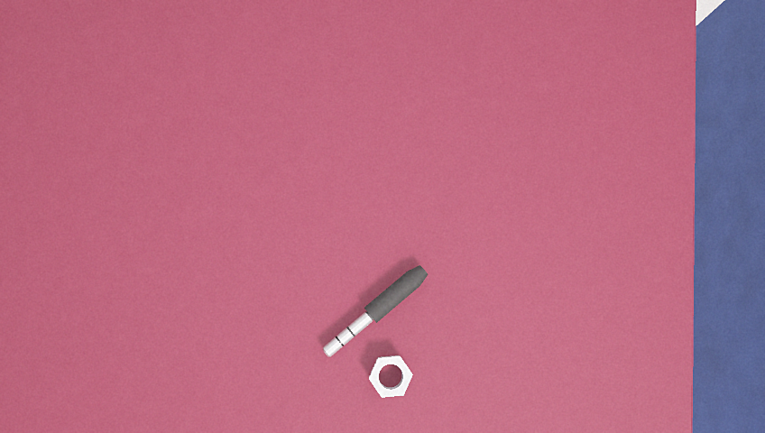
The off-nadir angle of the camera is 10 degrees.
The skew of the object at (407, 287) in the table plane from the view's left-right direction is 40 degrees.
